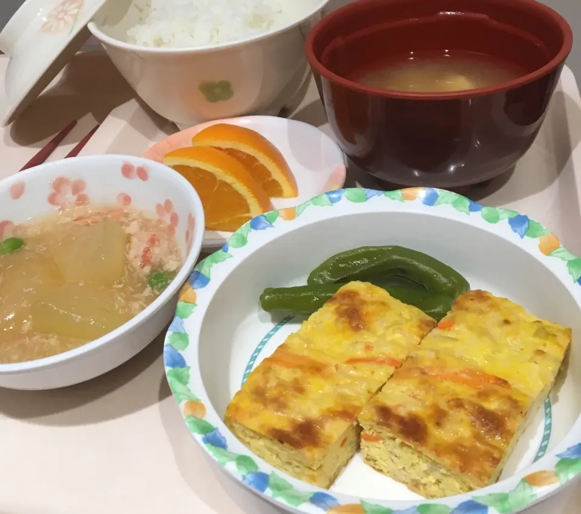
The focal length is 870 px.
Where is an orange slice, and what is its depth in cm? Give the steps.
Location: (220, 186)
Edges: (174, 150), (256, 215)
Apparent size = sqrt((256 - 174)**2 + (215 - 150)**2) = 105 px
Physical size ~ 5.1 cm
Distance = focal length * physical size / apparent size = 870 * 5.1 / 105 = 42.3 cm
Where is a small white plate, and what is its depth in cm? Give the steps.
Location: (292, 145)
Edges: (145, 152), (343, 161)
Apparent size = sqrt((343 - 145)**2 + (161 - 152)**2) = 198 px
Physical size ~ 10.5 cm
Distance = focal length * physical size / apparent size = 870 * 10.5 / 198 = 46.1 cm
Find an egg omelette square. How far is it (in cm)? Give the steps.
Location: (464, 396)
Edges: (391, 476), (535, 318)
Apparent size = sqrt((535 - 391)**2 + (476 - 318)**2) = 214 px
Physical size ~ 8.1 cm
Distance = focal length * physical size / apparent size = 870 * 8.1 / 214 = 32.9 cm
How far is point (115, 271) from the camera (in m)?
0.388
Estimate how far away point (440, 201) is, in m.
0.389
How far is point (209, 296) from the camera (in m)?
0.361
